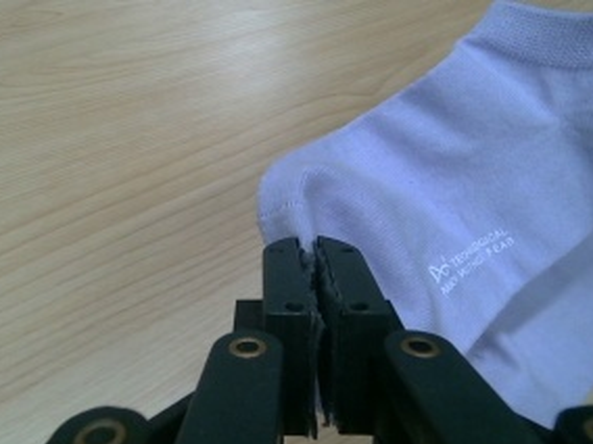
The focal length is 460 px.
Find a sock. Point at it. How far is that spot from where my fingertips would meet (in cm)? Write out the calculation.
Where the fingertips would meet: at (299, 280), depth: about 11.4 cm
Sock: at (529, 142), depth: about 15.3 cm
Forward = object depth - fingertip depth = 15.3 - 11.4 = 3.9 cm
Right of the fingertips: about 8.1 cm
Down from the fingertips: about -4.4 cm
Distance = sqrt(forward^2 + right^2 + down^2) = sqrt(3.9^2 + 8.1^2 + (-4.4)^2) = 10.0 cm
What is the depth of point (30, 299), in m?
0.192
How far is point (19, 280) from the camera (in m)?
0.196
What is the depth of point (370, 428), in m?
0.078
